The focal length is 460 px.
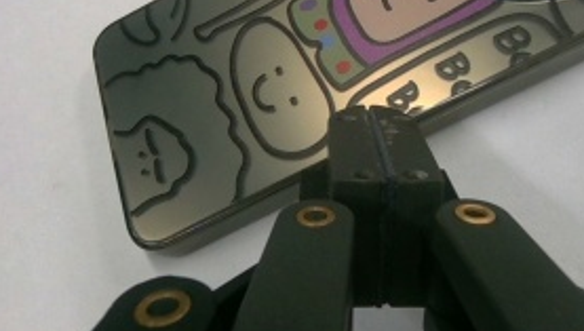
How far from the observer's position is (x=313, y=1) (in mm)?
126

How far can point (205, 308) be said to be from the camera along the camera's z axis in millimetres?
59

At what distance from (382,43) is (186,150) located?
57 millimetres

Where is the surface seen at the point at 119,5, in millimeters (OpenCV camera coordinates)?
(-61, -58, 169)

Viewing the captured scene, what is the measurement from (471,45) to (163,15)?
0.091m

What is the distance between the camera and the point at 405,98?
0.106 metres

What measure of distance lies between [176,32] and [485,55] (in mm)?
87

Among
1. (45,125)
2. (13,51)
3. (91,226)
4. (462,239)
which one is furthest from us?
(13,51)

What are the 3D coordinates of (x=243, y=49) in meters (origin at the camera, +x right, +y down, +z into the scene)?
(-0.013, -0.032, 0.127)

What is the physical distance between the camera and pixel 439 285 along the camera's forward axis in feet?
0.240

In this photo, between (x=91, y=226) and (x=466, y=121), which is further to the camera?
(x=91, y=226)

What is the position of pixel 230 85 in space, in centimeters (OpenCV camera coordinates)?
(-1.6, -2.1, 12.3)

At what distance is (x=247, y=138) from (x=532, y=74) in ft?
0.231

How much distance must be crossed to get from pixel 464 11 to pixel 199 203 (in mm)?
81

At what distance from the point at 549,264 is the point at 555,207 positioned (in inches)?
1.85

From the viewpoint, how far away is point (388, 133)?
0.291ft

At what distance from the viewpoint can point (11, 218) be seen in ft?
0.474

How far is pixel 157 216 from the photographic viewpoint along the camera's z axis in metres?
0.115

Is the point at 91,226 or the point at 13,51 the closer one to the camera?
the point at 91,226

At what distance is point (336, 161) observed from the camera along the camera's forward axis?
3.17 inches

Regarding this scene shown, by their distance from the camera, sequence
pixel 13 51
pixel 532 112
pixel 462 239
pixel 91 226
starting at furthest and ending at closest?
pixel 13 51
pixel 91 226
pixel 532 112
pixel 462 239

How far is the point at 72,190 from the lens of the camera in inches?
5.58

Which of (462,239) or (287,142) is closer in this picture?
(462,239)
